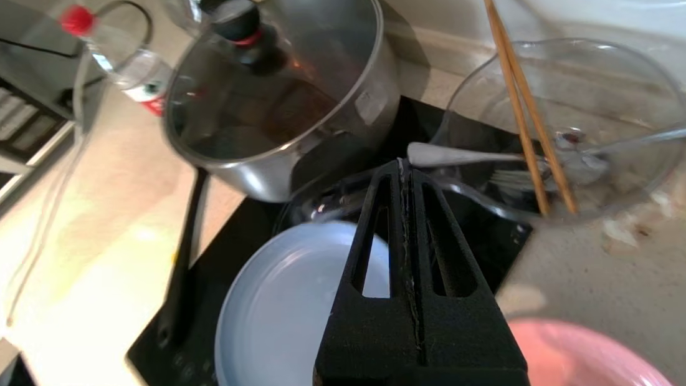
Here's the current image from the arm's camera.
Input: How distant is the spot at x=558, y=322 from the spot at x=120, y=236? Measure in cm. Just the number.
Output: 53.3
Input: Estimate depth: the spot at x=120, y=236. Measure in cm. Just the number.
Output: 55.7
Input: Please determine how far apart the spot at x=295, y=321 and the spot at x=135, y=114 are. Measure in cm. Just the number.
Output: 47.6
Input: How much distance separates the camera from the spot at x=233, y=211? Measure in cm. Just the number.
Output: 50.0
